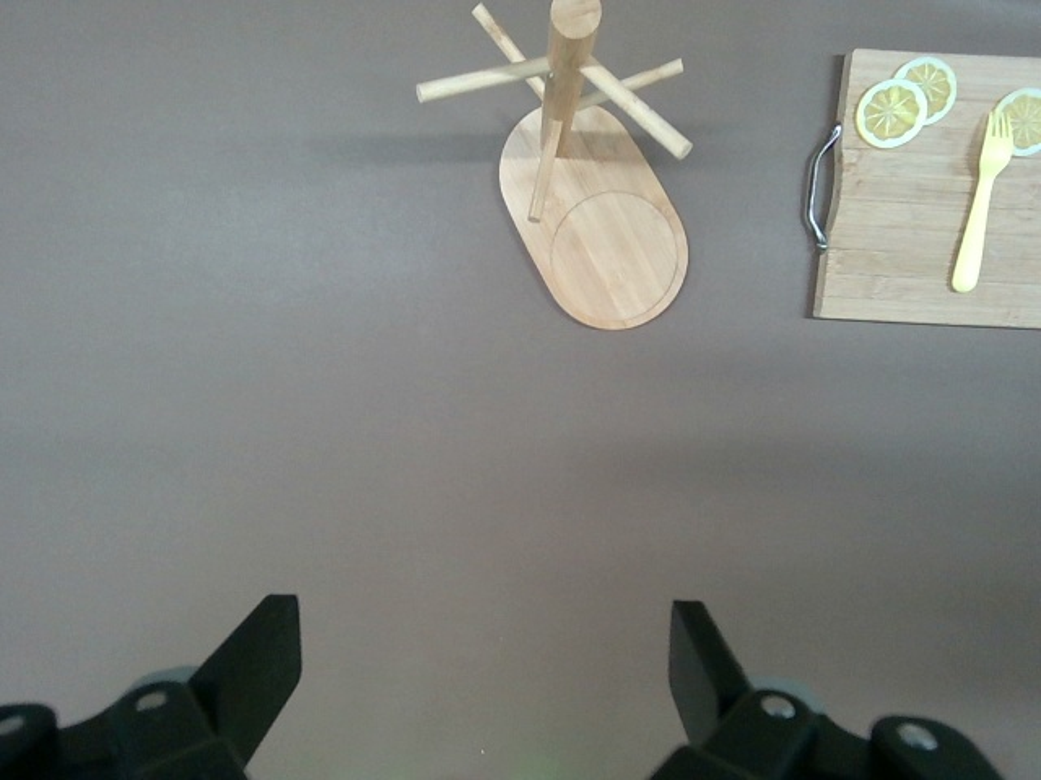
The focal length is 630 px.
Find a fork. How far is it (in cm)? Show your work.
Location: (996, 155)
Edge pixels: (964, 291), (1004, 115)
Size in pixels = sqrt((1004 - 964)^2 + (291 - 115)^2) = 180 px
Real size ≈ 15.8 cm
Distance = focal length * real size / size in pixels = 630 * 15.8 / 180 = 55.3 cm
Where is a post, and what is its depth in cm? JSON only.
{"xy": [565, 60], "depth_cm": 33.4}
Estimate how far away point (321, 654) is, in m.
0.674
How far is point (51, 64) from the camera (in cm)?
57.4
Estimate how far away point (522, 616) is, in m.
0.667
